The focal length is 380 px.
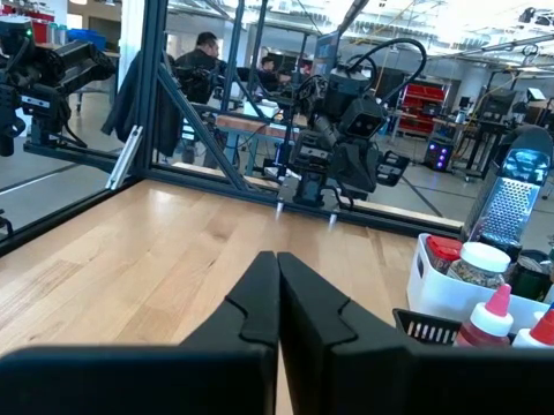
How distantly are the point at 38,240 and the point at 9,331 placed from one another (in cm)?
18.3

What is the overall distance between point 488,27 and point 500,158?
486.4 cm

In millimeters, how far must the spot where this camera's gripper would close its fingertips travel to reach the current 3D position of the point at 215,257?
419

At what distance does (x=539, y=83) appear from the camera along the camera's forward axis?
4597mm

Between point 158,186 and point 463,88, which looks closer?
point 158,186

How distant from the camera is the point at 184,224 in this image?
23.62 inches

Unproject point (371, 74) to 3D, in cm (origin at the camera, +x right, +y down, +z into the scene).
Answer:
(15.7, -22.6, 64.9)

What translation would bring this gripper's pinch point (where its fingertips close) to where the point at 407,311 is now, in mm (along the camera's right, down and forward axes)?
(127, 84, 270)

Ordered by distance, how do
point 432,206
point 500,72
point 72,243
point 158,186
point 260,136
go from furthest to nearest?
point 500,72 > point 432,206 > point 260,136 > point 158,186 > point 72,243

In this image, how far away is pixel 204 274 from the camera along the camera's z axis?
1.535 ft

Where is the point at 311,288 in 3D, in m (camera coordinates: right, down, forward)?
(0.007, 0.017, 0.081)

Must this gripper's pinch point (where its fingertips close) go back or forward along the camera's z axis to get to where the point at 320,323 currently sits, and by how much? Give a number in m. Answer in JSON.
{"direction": "back", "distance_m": 0.042}

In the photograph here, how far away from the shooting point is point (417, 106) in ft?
16.14

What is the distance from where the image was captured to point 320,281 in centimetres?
8.5

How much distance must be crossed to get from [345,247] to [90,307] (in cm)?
41.6

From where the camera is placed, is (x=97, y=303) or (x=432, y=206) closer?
(x=97, y=303)

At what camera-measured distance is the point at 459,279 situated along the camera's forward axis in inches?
16.54

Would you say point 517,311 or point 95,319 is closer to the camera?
point 95,319

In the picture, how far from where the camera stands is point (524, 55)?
4.47 meters

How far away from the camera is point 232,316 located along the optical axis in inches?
2.64

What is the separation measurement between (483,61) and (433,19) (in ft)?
2.53

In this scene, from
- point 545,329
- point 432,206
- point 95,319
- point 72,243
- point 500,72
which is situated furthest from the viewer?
point 500,72

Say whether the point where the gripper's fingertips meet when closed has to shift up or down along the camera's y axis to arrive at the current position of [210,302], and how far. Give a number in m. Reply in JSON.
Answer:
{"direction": "down", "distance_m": 0.089}

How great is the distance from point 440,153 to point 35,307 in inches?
190.48

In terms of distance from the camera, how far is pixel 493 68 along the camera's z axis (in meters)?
4.61

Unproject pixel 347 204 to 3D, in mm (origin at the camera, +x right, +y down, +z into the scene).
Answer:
(146, -6, 802)

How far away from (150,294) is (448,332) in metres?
0.31
